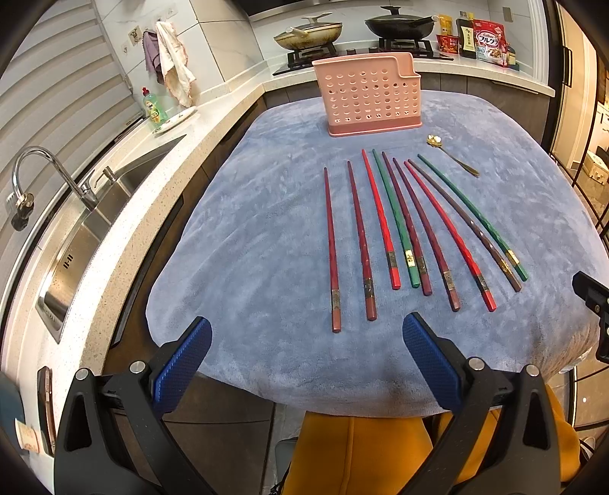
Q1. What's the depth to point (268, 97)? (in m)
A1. About 0.769 m

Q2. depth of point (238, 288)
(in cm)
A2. About 24.9 cm

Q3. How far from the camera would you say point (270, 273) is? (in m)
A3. About 0.251 m

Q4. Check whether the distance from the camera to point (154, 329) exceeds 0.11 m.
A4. Yes

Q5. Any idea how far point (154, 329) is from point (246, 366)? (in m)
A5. About 0.145 m

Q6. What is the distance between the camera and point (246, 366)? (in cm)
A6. About 19.6 cm

